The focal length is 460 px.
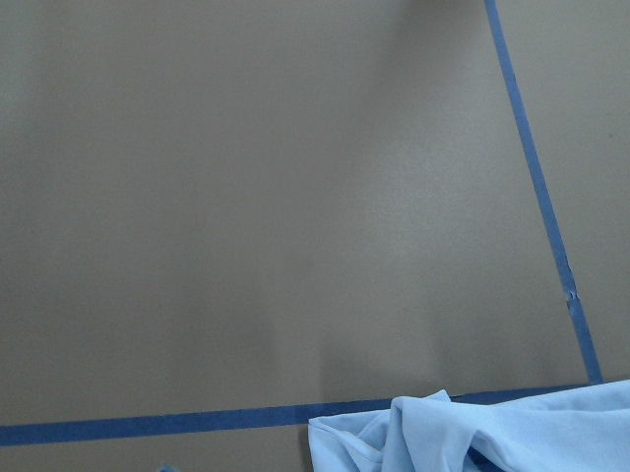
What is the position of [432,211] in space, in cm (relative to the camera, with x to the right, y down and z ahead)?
(8.0, -1.8, 31.5)

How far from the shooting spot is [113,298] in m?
0.27

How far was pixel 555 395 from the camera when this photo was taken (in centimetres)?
28.0

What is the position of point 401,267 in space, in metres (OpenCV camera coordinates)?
(0.055, 0.019, 0.296)

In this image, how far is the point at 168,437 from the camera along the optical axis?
247 millimetres

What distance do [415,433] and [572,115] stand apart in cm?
27.8

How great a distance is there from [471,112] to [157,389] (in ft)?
0.96

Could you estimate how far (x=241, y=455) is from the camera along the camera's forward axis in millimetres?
248

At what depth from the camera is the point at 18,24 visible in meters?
0.33

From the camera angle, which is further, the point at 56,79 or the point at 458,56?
the point at 458,56

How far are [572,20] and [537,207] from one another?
0.20 meters

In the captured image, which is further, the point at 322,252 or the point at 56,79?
the point at 56,79

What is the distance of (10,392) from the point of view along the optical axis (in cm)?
24.6

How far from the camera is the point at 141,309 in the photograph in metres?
0.27

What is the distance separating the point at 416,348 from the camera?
280 mm

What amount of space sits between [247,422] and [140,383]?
6.3 centimetres

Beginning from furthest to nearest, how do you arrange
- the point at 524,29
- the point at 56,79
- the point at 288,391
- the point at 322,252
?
the point at 524,29 > the point at 56,79 > the point at 322,252 > the point at 288,391

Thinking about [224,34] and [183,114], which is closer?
[183,114]

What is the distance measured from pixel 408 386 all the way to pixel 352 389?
0.03 m

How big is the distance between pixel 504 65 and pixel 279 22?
0.19m

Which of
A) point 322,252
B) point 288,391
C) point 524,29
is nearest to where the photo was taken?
point 288,391

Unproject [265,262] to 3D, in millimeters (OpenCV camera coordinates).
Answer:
(-32, 15, 289)

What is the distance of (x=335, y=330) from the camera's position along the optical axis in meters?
0.28
